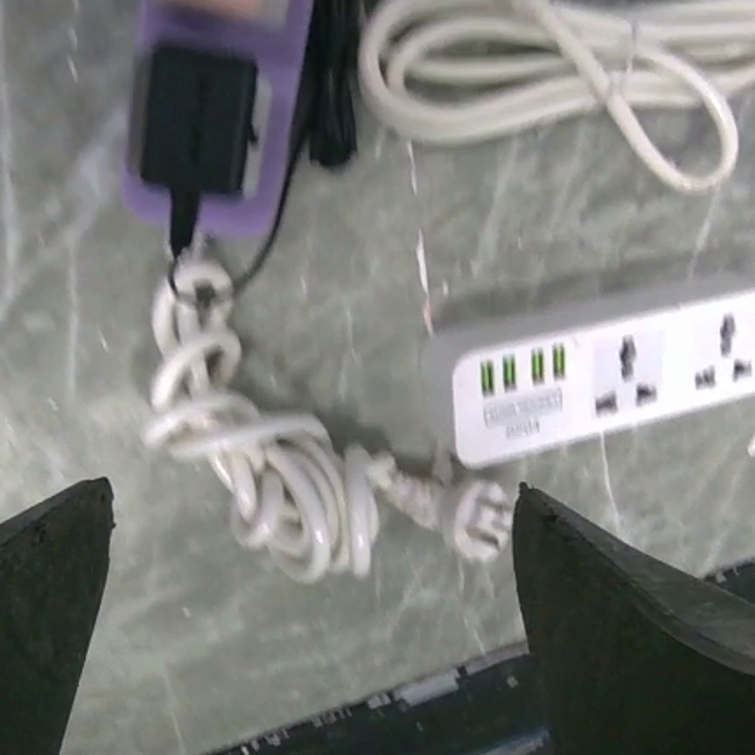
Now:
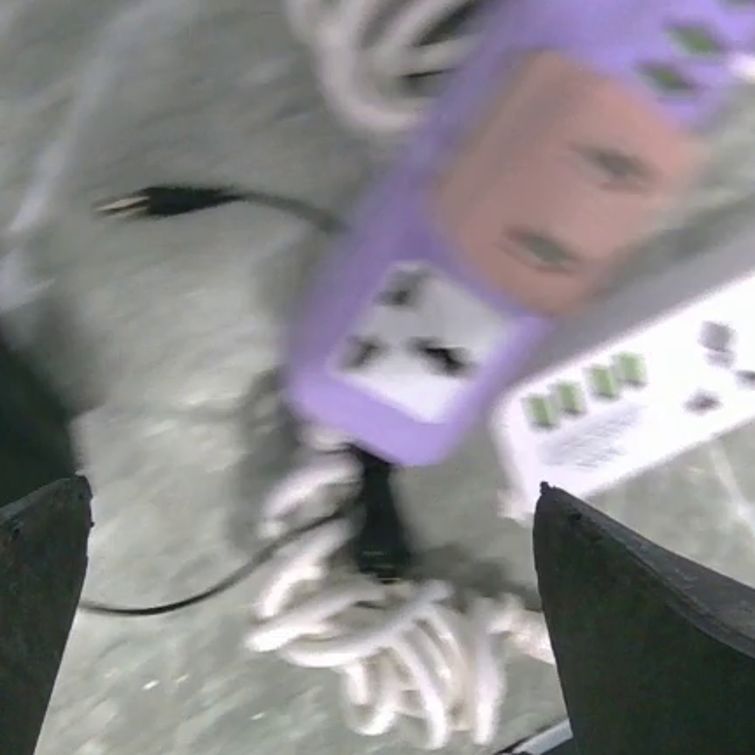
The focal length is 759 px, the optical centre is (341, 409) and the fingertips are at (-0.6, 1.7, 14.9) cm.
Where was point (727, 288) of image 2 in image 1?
[643, 316]
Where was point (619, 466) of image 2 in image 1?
[534, 439]
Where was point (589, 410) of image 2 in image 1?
[525, 387]
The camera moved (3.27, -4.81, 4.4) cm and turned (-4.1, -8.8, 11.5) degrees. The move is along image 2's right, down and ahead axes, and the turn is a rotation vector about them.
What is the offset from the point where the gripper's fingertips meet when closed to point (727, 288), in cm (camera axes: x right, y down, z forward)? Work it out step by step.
Match in image 1: (643, 316)
Lens distortion: small
Without the rotation = (643, 316) rotated by (4.1, 8.8, -11.5) degrees = (760, 175)
Disparity in y = 175 - 288 = -113 px
Pixels from centre = 175 - 409 = -234 px
Depth = (focal length × move down - pixels from centre × move ahead) / disparity = (759 × (-4.81) - (-234) × 4.4) / (-113) = (-3650.79 - (-1029.6)) / (-113) = -2621.19 / (-113) = 23.2 cm
Right of the camera = (x - centre x) × depth / focal length = (727 - 341) × 23.2 / 759 = 11.8 cm
Down from the camera = (y - centre y) × depth / focal length = (288 - 409) × 23.2 / 759 = -3.7 cm
From the fingertips = (right, down, depth) - fingertips = (11.8, -3.7, 23.2) - (-0.6, 1.7, 14.9) = (12.4, -5.4, 8.3) cm
Between the fingers? no
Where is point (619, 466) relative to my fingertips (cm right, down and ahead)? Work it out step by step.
Match in image 1: (534, 439)
Lens distortion: small
Without the rotation = (534, 439) rotated by (4.1, 8.8, -11.5) degrees = (661, 332)
Disparity in y = 332 - 466 = -134 px
Pixels from centre = 332 - 409 = -77 px
Depth = (focal length × move down - pixels from centre × move ahead) / disparity = (759 × (-4.81) - (-77) × 4.4) / (-134) = (-3650.79 - (-338.8)) / (-134) = -3311.99 / (-134) = 24.7 cm
Right of the camera = (x - centre x) × depth / focal length = (619 - 341) × 24.7 / 759 = 9.0 cm
Down from the camera = (y - centre y) × depth / focal length = (466 - 409) × 24.7 / 759 = 1.9 cm
From the fingertips = (right, down, depth) - fingertips = (9.0, 1.9, 24.7) - (-0.6, 1.7, 14.9) = (9.6, 0.2, 9.8) cm
Between the fingers? no
